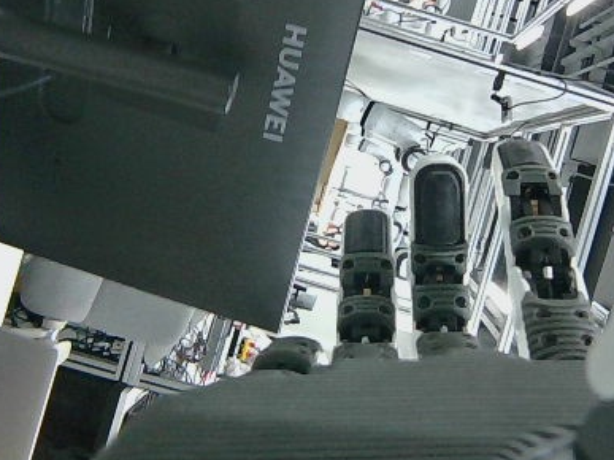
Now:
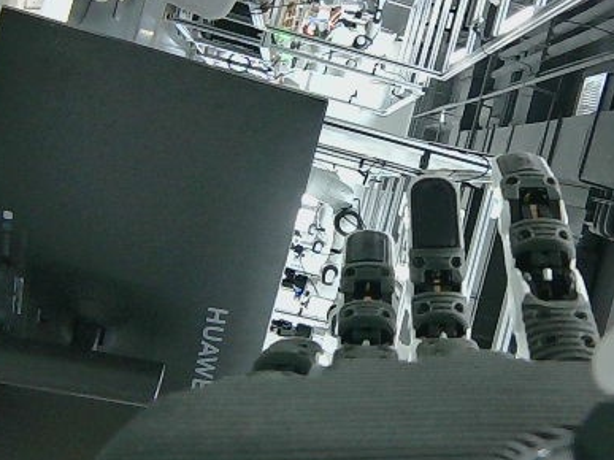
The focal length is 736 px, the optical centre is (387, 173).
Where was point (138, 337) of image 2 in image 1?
[211, 62]
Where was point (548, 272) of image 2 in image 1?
on the gripper
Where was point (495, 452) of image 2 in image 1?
on the gripper
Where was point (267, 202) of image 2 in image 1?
out of view
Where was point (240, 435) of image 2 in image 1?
on the gripper
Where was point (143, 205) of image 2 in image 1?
out of view
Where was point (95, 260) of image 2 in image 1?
out of view
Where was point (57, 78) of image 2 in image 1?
out of view
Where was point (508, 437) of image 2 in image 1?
on the gripper
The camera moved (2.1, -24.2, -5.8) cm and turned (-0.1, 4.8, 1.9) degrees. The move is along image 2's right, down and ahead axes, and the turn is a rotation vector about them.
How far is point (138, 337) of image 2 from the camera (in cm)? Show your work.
Same point in image 1: (211, 62)
Lens distortion: small
Corrected for the turn = (211, 62) rotated by (0.1, -4.8, -1.9) degrees = (141, 65)
Disparity in y = 65 - 337 = -272 px
Pixels from centre = 65 - 173 = -108 px
Depth = (focal length * move down - pixels from centre * move ahead) / disparity = (736 * (-24.2) - (-108) * (-5.8)) / (-272) = (-17811.2 - 626.4) / (-272) = -18437.6 / (-272) = 67.8 cm
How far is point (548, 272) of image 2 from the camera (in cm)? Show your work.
Same point in image 1: it moves with the camera, so can't triangulate
Depth by eye ≈ 20.3 cm
